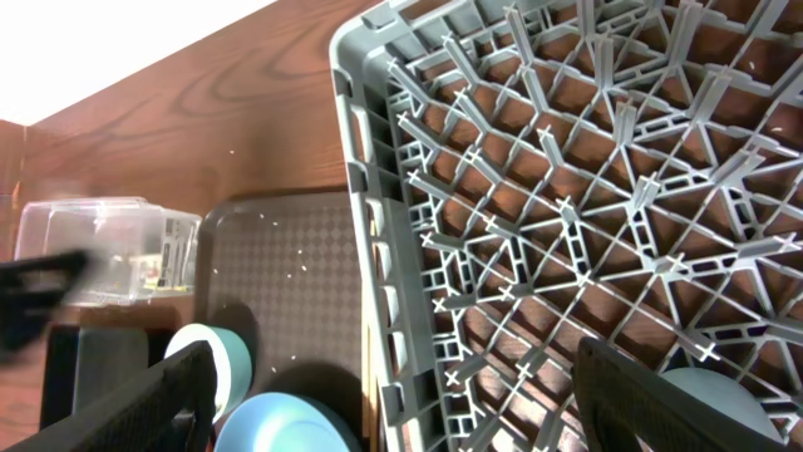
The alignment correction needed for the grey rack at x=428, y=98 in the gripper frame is 2.9 centimeters right and 1.5 centimeters up.
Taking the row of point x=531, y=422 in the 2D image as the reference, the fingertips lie above it.
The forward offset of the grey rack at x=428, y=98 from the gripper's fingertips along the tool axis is 36.1 centimeters.
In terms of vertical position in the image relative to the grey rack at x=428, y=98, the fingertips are further down.
